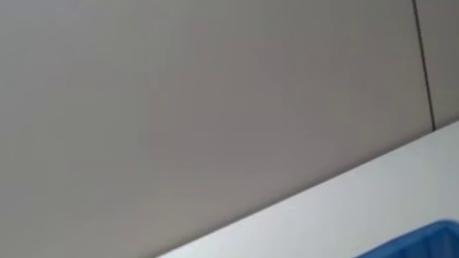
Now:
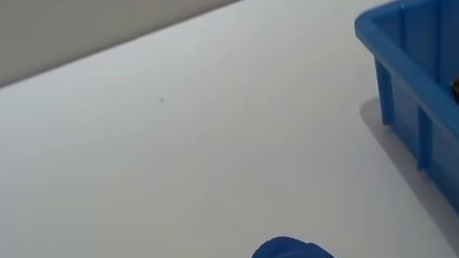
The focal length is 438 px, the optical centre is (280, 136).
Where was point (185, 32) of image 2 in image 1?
out of view
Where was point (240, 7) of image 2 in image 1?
[188, 254]
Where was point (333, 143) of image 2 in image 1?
out of view
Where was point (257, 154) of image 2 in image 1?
out of view
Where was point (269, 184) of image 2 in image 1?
out of view
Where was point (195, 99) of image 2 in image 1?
out of view
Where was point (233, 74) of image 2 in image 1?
out of view
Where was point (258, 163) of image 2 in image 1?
out of view
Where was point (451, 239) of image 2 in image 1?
out of view
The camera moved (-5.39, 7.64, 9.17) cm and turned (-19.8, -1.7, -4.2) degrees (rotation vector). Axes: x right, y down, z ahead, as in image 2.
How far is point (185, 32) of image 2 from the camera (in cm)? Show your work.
In image 1: out of view, so can't triangulate
Depth ≈ 40.8 cm
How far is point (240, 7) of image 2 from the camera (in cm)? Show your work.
In image 1: (188, 254)
Lens distortion: small
With the camera's turn undone = (188, 254) rotated by (19.8, 1.7, 4.2) degrees = (201, 93)
Shift in y = 93 - 7 = 86 px
Pixels from centre = 93 - 136 = -43 px
Depth = (focal length * move down - pixels from centre * move ahead) / shift = (438 * 7.64 - (-43) * 9.17) / 86 = (3346.32 - (-394.31)) / 86 = 3740.63 / 86 = 43.5 cm
